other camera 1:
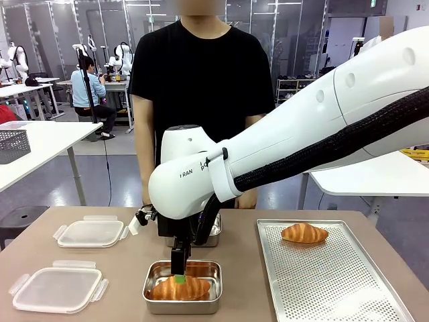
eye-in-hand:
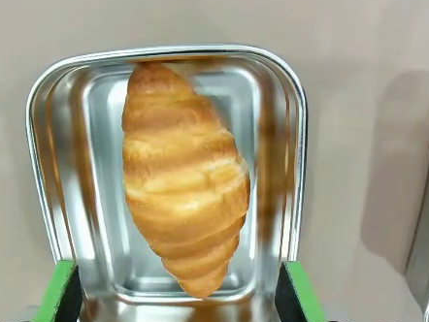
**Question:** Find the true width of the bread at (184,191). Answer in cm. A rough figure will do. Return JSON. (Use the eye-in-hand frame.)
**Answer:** {"estimate_cm": 7}

